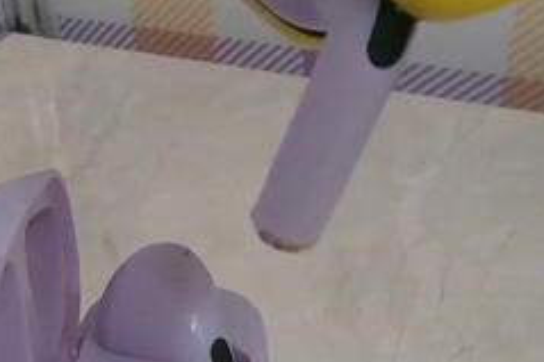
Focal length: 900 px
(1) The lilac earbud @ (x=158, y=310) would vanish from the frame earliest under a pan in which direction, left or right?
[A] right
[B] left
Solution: A
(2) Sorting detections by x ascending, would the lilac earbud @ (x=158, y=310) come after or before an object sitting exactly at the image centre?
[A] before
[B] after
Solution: A
